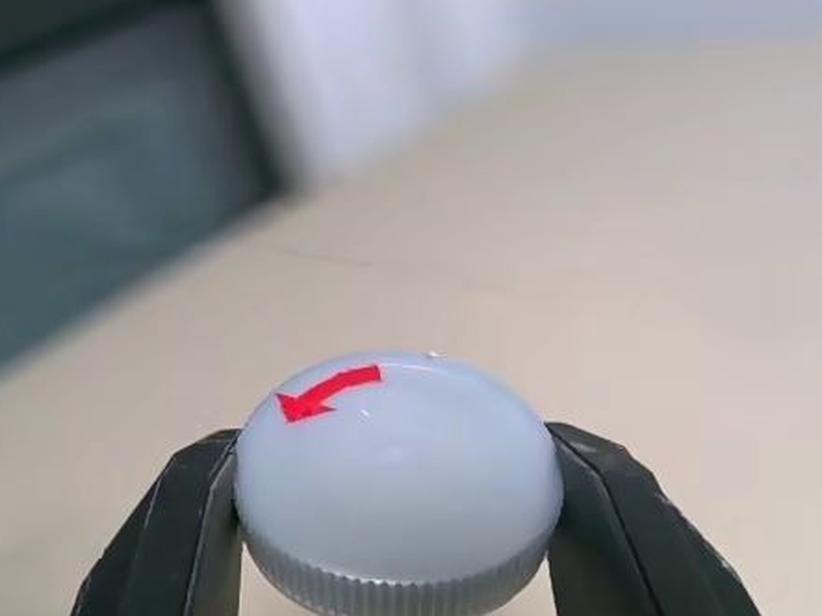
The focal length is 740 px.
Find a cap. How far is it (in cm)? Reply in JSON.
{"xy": [398, 488], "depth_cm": 10.5}
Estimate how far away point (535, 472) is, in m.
0.108
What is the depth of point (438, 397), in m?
0.118
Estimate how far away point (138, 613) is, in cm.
8.1
